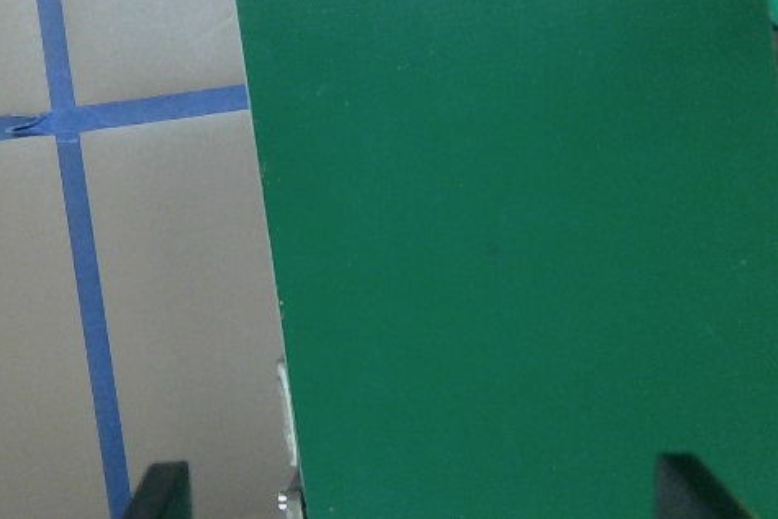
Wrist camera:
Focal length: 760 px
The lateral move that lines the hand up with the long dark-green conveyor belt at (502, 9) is 2.8 cm to the right.
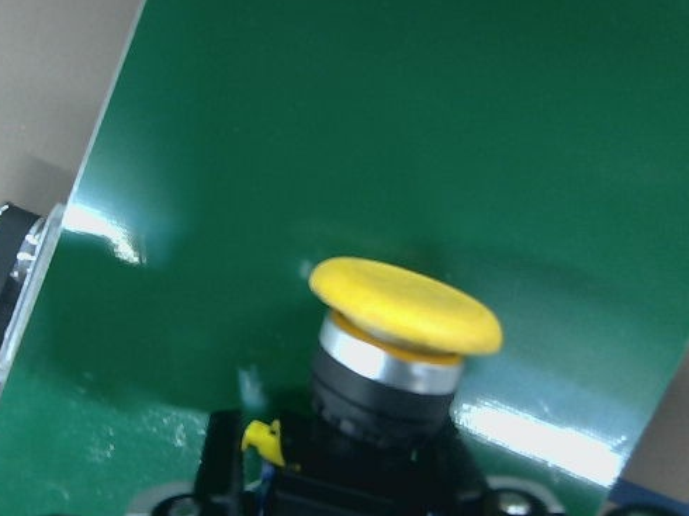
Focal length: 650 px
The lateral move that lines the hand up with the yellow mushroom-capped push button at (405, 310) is 1.2 cm to the right.
